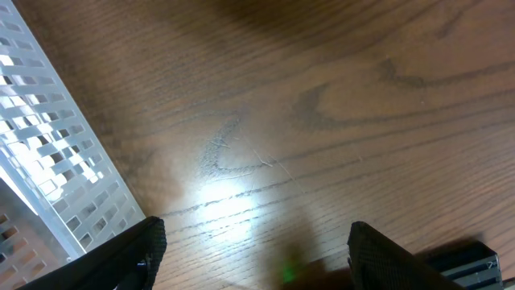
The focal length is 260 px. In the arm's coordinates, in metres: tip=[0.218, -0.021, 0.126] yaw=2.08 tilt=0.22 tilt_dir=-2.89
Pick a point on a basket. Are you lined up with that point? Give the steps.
Basket: pixel (56, 153)
Where the gripper would land: (247, 148)
Error right in the image ≈ -0.128 m
Error up in the image ≈ 0.009 m
Image right, in the arm's axes = (cos(yaw), sin(yaw)) = (cos(2.08), sin(2.08)) = (-0.487, 0.873)
Image up, in the arm's axes = (-sin(yaw), cos(yaw)) = (-0.873, -0.487)
Move = error right × image right + error up × image up = -0.128 × (-0.487, 0.873) + 0.009 × (-0.873, -0.487) = (0.054, -0.116) m
Target = tip + move = (0.218, -0.021) + (0.054, -0.116) = (0.272, -0.137) m
Length of the move = √(0.054² + (-0.116)²) = 0.128 m
Lined up (within 0.02 m)? 0.128 ≥ 0.02, so no
